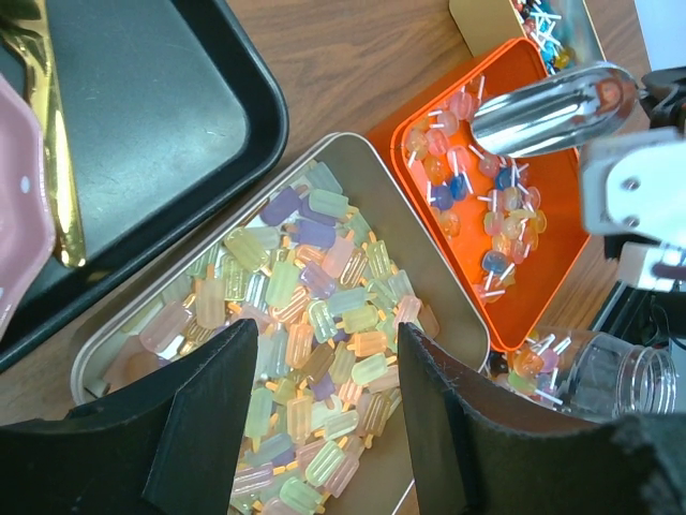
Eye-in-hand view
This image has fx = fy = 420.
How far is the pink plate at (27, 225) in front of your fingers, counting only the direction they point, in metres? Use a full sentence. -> The remaining forward travel before the fingers are even with the pink plate at (27, 225) is 0.049 m.
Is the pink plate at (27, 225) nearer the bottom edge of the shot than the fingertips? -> No.
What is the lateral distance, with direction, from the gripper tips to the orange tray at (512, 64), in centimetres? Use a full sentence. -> The lateral shift required before the jaws line up with the orange tray at (512, 64) is 14.5 cm right.
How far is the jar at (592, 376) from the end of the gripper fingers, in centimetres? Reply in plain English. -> Straight-line range from the fingertips to the jar at (592, 376): 25.7 cm.
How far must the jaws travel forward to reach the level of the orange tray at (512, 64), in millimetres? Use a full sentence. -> Along the gripper's pointing direction, the orange tray at (512, 64) lies ahead of the fingertips by 268 mm.
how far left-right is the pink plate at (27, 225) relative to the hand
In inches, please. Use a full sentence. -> I need to move sideways to line up with the pink plate at (27, 225), and the move is 5.1 in left.
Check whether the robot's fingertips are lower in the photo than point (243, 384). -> No.
